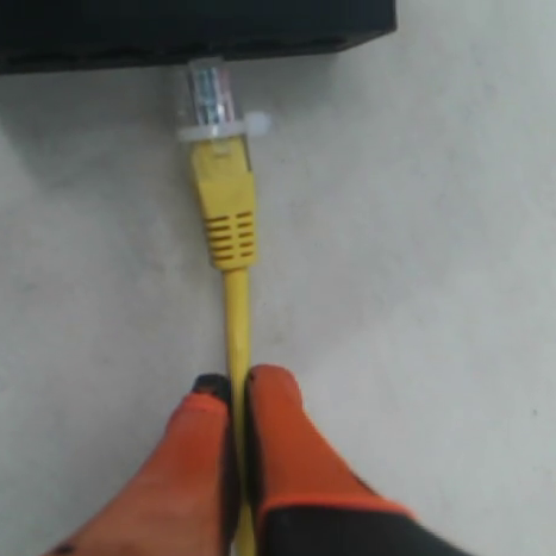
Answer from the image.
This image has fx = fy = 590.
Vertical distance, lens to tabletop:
5 inches
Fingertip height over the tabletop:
1 inch
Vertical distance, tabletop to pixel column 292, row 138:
0 inches
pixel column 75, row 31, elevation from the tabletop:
1 inch
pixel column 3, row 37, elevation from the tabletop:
1 inch
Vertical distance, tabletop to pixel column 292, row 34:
1 inch
